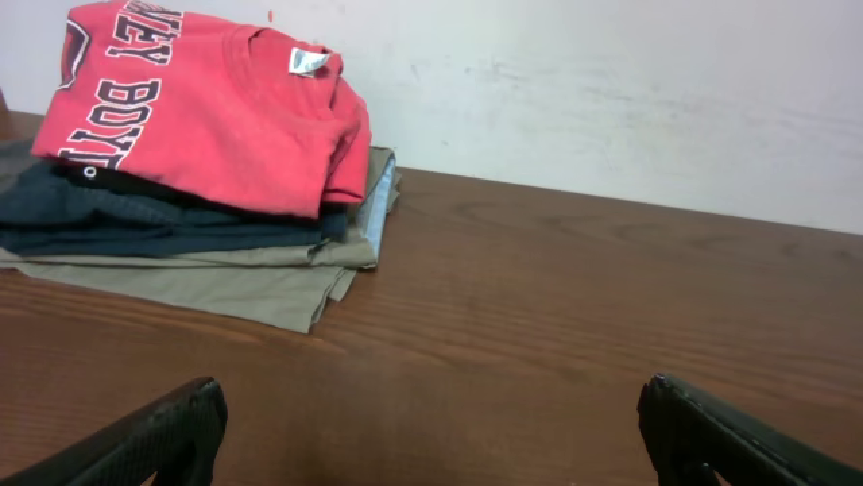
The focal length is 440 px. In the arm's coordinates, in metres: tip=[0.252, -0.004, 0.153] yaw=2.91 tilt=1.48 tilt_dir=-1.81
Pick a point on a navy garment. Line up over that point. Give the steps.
Navy garment: pixel (64, 218)
Spot straight below the gripper: below the image
Gap right in the image ≈ -0.260 m
Gap up in the image ≈ 0.220 m
Image right, in the arm's axes = (cos(yaw), sin(yaw)) = (cos(2.91), sin(2.91)) = (-0.973, 0.230)
Image up, in the arm's axes = (-sin(yaw), cos(yaw)) = (-0.230, -0.973)
Move = gap right × image right + gap up × image up = -0.260 × (-0.973, 0.230) + 0.220 × (-0.230, -0.973) = (0.202, -0.274) m
Goal = tip + move = (0.252, -0.004) + (0.202, -0.274) = (0.454, -0.278) m
Length of the move = √(0.202² + (-0.274)²) = 0.340 m
Lined up before the move (within 0.02 m)? 0.340 ≥ 0.02, so no
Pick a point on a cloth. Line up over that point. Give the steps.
Cloth: pixel (184, 110)
Spot straight below the gripper: below the image
Gap right in the image ≈ -0.188 m
Gap up in the image ≈ 0.270 m
Image right, in the arm's axes = (cos(yaw), sin(yaw)) = (cos(2.91), sin(2.91)) = (-0.973, 0.230)
Image up, in the arm's axes = (-sin(yaw), cos(yaw)) = (-0.230, -0.973)
Move = gap right × image right + gap up × image up = -0.188 × (-0.973, 0.230) + 0.270 × (-0.230, -0.973) = (0.121, -0.306) m
Goal = tip + move = (0.252, -0.004) + (0.121, -0.306) = (0.373, -0.310) m
Length of the move = √(0.121² + (-0.306)²) = 0.329 m
Lined up before the move (within 0.02 m)? 0.329 ≥ 0.02, so no
